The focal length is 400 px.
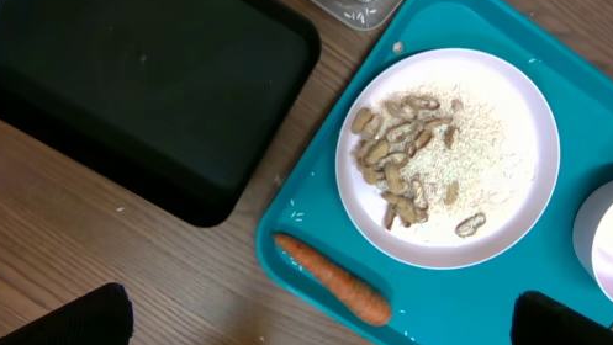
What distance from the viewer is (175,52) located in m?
0.340

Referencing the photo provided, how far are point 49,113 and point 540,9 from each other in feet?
1.410

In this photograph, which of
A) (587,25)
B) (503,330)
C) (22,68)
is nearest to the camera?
(587,25)

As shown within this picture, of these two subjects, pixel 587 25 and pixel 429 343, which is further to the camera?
pixel 429 343

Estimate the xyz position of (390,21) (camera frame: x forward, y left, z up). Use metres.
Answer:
(0.328, -0.070, 0.126)

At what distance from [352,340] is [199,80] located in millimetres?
280

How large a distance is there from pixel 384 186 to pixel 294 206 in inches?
3.22

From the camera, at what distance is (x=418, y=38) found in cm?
32.9

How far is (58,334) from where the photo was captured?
73 mm

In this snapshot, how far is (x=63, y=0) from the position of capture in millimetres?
338

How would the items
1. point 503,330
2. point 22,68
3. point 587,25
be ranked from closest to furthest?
point 587,25, point 22,68, point 503,330

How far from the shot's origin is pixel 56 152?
0.362 metres

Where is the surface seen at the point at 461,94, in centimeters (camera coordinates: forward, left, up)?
(33.1, -13.1, 6.6)

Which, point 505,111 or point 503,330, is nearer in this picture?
point 505,111

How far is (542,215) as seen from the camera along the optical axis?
353 millimetres

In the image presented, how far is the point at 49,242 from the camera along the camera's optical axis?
380 mm

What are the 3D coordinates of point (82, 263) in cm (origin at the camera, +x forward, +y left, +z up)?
(38.3, 20.9, -8.5)

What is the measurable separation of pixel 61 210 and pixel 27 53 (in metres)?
0.139

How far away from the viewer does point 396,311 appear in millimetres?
378

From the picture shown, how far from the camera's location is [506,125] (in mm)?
334

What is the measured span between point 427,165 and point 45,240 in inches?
13.93

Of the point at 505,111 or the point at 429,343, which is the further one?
the point at 429,343

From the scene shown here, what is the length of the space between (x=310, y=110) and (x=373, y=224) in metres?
0.115
